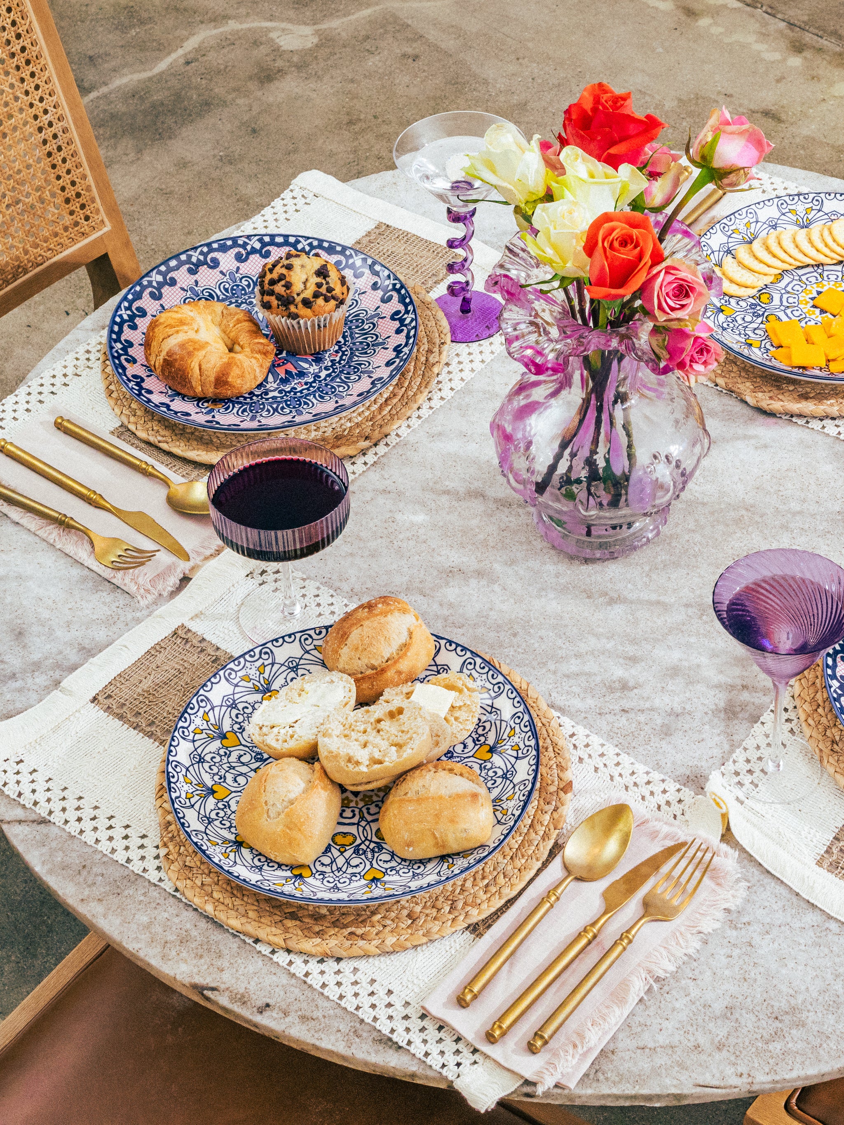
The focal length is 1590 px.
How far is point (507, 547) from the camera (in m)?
1.405
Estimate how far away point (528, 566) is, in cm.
138.6
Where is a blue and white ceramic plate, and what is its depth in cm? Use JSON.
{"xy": [356, 836], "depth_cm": 116.7}
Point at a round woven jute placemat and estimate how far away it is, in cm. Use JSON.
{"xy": [399, 913], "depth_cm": 114.6}
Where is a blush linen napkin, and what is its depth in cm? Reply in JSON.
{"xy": [553, 942], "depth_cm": 112.8}
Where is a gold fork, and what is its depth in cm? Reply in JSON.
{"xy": [654, 910], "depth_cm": 114.3}
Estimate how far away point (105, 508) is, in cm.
142.3
